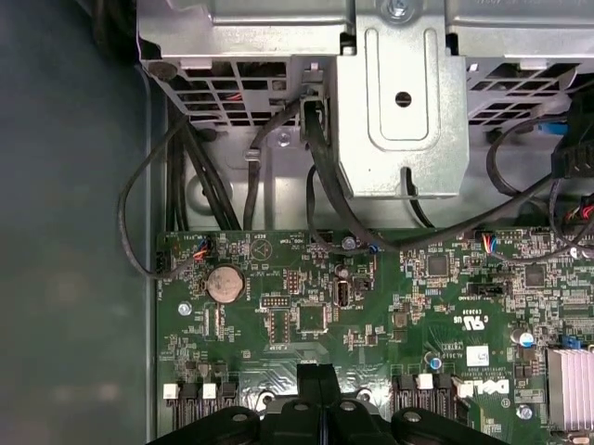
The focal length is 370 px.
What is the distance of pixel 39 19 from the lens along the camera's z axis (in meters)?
0.121

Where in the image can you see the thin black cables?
(122,212)

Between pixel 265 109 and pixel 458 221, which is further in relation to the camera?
pixel 458 221

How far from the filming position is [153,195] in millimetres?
211

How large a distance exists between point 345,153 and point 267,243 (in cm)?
9.4

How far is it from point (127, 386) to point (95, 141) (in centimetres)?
11.6

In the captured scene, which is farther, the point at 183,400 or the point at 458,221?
the point at 458,221

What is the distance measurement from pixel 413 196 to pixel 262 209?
114 millimetres

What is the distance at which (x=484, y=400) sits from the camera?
21.1 cm

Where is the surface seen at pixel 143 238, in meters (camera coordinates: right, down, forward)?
(-0.083, 0.007, 0.200)

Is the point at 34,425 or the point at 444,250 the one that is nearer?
the point at 34,425

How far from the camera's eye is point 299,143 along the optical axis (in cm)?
22.7

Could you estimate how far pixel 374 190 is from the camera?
5.22 inches

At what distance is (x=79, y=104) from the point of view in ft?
0.465

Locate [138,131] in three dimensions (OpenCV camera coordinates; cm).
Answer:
(-8.3, -5.0, 19.4)

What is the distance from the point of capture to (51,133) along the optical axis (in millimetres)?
125

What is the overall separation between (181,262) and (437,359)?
154mm

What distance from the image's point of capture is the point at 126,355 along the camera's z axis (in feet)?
0.582
